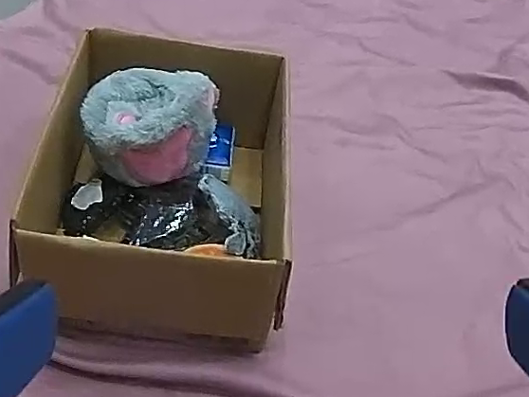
Looking through the camera, the purple bedsheet located at x=482, y=150 is about 61.2 cm away.
Looking through the camera, the grey-blue plush toy located at x=148, y=125 is about 44.7 cm away.
Looking through the camera, the open cardboard box located at x=154, y=296 is about 38.7 cm away.
For the grey-blue plush toy located at x=148, y=125, the width is 9.0 cm.
